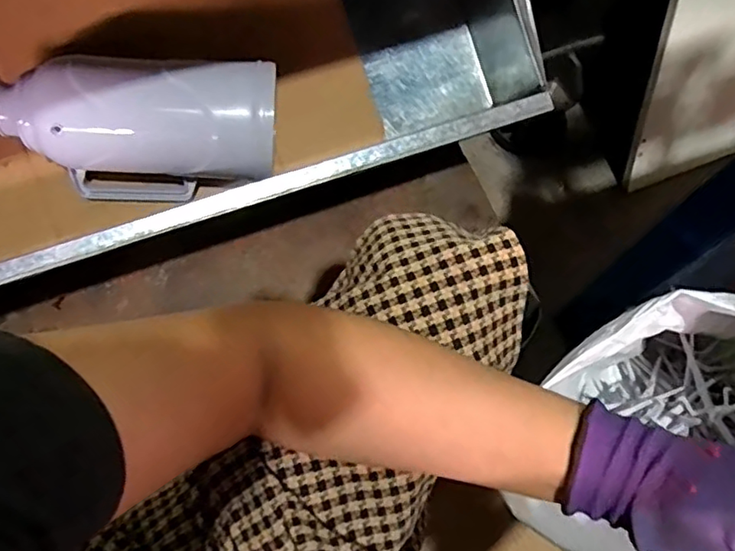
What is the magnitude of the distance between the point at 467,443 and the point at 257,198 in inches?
18.52

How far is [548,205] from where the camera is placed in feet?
3.835

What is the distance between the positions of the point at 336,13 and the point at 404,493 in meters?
0.754

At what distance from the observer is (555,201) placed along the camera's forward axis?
3.835ft

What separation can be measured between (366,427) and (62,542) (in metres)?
0.171

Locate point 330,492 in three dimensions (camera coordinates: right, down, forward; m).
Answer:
(-0.026, 0.149, 0.407)

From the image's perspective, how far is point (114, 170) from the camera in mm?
761

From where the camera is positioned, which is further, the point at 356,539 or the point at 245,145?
the point at 245,145

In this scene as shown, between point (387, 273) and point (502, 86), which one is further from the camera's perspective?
point (502, 86)

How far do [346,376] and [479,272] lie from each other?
13.3cm

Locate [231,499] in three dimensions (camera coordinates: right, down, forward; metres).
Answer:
(-0.092, 0.152, 0.398)

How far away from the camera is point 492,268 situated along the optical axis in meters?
0.416

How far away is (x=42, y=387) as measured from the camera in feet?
0.770

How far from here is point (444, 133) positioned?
0.762 metres

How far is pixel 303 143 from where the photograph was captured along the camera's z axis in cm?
93.5

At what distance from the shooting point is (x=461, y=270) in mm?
415

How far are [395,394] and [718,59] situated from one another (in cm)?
103.6

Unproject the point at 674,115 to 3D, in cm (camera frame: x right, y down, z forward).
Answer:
(58.1, -30.6, 112.6)

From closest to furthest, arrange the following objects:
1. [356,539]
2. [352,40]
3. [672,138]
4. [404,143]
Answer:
[356,539], [404,143], [352,40], [672,138]

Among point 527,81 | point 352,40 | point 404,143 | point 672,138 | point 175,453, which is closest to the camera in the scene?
point 175,453

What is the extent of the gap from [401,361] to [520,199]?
0.908 meters

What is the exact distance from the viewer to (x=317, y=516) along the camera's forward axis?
40.6 centimetres

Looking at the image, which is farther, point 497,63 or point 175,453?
point 497,63
